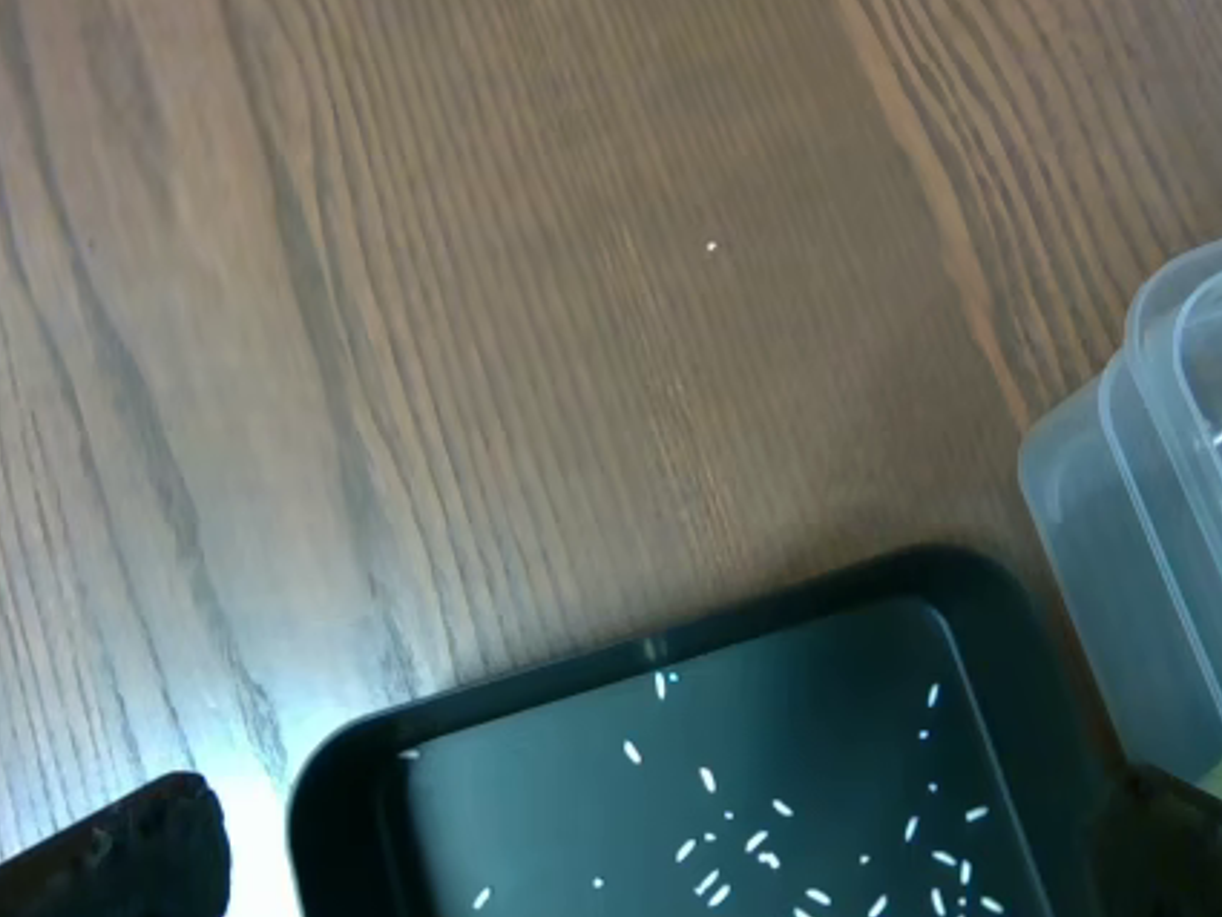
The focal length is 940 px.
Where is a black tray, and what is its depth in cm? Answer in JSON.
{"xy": [481, 791], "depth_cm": 25.7}
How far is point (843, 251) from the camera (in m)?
0.288
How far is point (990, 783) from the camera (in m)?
0.257
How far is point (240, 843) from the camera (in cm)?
25.6
